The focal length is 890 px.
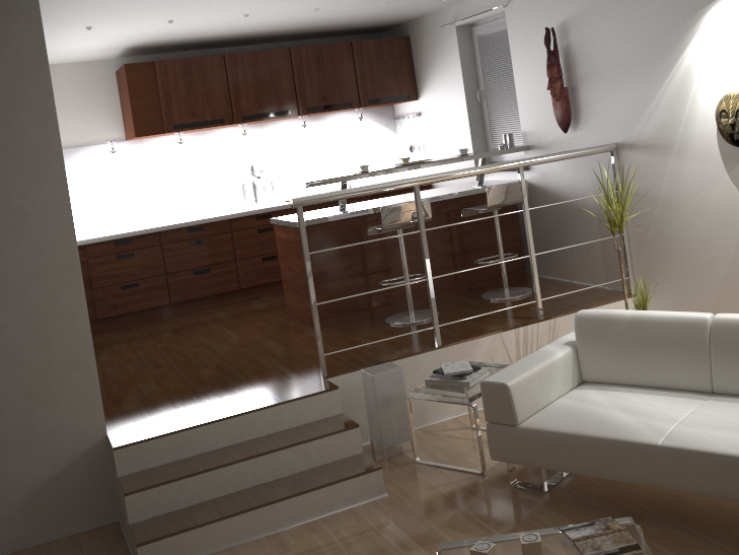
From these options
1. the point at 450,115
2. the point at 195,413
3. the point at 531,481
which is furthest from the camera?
the point at 450,115

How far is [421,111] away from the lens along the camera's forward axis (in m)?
8.57

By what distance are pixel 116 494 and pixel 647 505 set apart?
2.69 meters

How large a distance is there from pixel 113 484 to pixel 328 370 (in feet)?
4.32

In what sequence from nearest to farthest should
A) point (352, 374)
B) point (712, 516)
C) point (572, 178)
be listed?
point (712, 516)
point (352, 374)
point (572, 178)

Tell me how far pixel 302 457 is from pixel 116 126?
4.57 m

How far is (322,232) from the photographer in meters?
6.54

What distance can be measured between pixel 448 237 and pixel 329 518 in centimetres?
294

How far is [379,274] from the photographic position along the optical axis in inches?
265

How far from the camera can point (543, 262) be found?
23.3 feet

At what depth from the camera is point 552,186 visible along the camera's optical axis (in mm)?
6741

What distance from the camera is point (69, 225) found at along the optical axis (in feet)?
15.3

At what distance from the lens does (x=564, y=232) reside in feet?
22.1

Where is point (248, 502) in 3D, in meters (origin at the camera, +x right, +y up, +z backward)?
(-0.57, -1.06, -4.46)

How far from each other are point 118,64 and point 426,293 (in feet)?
12.0

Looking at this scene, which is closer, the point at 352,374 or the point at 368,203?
the point at 352,374

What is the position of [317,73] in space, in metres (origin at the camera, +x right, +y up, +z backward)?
(-0.49, 1.89, -8.14)

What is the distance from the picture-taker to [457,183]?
817 cm

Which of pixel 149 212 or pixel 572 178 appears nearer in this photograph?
pixel 572 178

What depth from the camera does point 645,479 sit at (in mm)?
3824

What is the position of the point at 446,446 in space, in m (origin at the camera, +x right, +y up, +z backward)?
(0.44, -0.94, -5.17)

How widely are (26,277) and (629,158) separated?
3762 mm

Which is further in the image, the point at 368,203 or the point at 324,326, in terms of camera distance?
the point at 368,203
